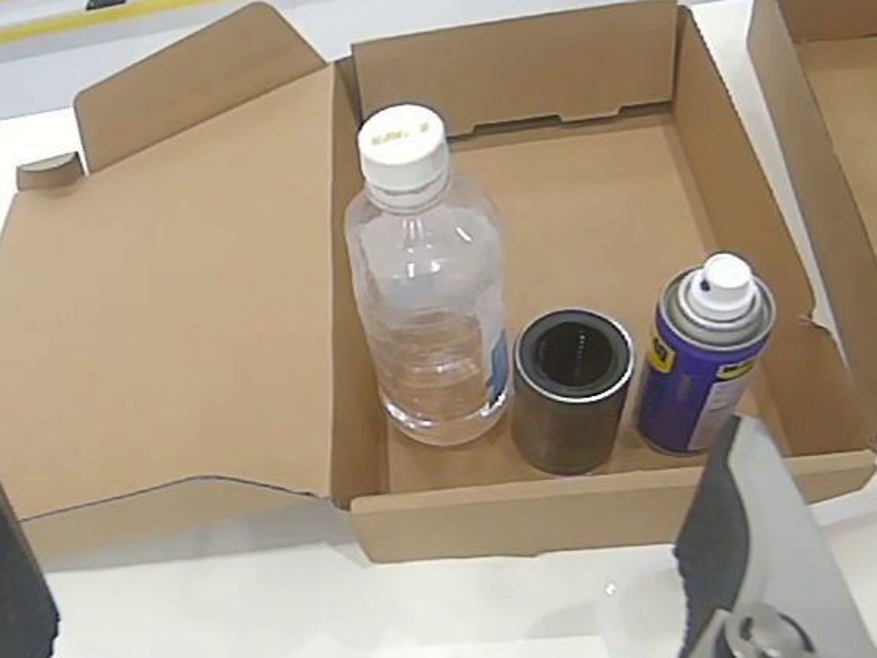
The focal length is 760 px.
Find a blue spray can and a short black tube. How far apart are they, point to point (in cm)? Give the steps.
Blue spray can: pixel (707, 357), depth ≈ 29.5 cm
Short black tube: pixel (573, 388), depth ≈ 31.6 cm
Offset in the image plane ≈ 4.8 cm
Depth offset = 31.6 - 29.5 = 2.1 cm
Distance = √(offset in the image plane² + depth offset²) = √(4.8² + 2.1²) = 5.2 cm
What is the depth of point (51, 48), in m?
2.29
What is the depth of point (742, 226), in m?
0.39
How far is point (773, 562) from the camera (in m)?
0.09
